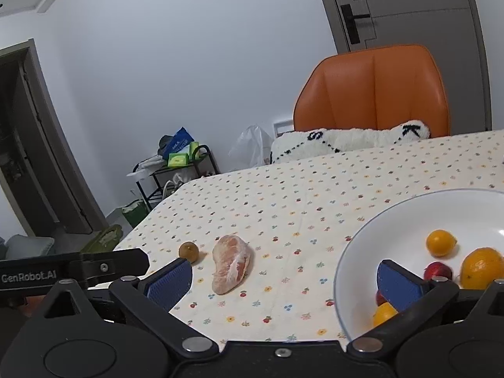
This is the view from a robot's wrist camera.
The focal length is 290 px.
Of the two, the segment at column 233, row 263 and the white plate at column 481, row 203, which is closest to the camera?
white plate
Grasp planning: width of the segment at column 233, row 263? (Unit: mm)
40
